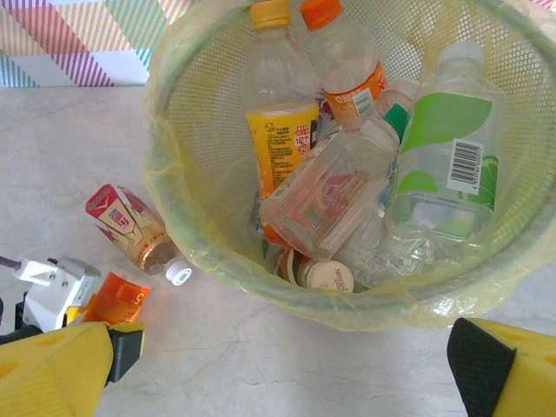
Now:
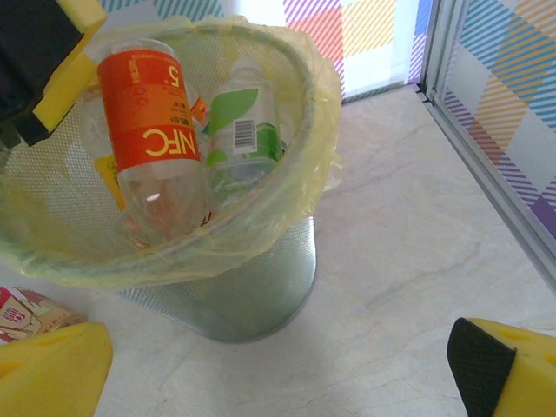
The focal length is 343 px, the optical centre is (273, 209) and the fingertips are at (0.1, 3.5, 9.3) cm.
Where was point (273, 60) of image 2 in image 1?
[510, 53]
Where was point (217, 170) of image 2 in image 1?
[416, 200]
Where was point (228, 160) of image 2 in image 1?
[438, 193]
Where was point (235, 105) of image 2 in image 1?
[459, 117]
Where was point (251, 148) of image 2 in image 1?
[471, 188]
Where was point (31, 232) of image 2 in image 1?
[190, 198]
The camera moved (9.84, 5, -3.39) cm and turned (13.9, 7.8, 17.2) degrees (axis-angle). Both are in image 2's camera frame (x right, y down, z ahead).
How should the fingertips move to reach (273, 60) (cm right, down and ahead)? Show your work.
In image 1: (510, 53)
Lens distortion: small
Corrected for the turn = (510, 53) rotated by (-13.9, -7.8, -17.2) degrees = (395, 105)
Shift in x = 395 - 273 = 122 px
Pixels from centre = 395 - 273 = 122 px
Depth = (focal length × move right - pixels from centre × move ahead) / shift = (343 × 9.84 - 122 × (-3.39)) / 122 = (3375.12 - (-413.58)) / 122 = 3788.7 / 122 = 31.1 cm
Right of the camera ≈ -0.1 cm
Down from the camera ≈ -13.7 cm
Offset = (right, down, depth) - fingertips = (-0.1, -13.7, 31.1) - (0.1, 3.5, 9.3) = (-0.2, -17.2, 21.8) cm
Between the fingers? no
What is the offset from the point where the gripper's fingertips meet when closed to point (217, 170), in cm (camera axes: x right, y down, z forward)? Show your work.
In image 1: (416, 200)
Lens distortion: small
Corrected for the turn = (416, 200) rotated by (-13.9, -7.8, -17.2) degrees = (369, 248)
Shift in x = 369 - 217 = 152 px
Pixels from centre = 369 - 273 = 96 px
Depth = (focal length × move right - pixels from centre × move ahead) / shift = (343 × 9.84 - 96 × (-3.39)) / 152 = (3375.12 - (-325.44)) / 152 = 3700.56 / 152 = 24.3 cm
Right of the camera = (x - centre x) × depth / focal length = (217 - 273) × 24.3 / 343 = -4.0 cm
Down from the camera = (y - centre y) × depth / focal length = (170 - 209) × 24.3 / 343 = -2.8 cm
Offset = (right, down, depth) - fingertips = (-4.0, -2.8, 24.3) - (0.1, 3.5, 9.3) = (-4.1, -6.3, 15.0) cm
Between the fingers? no
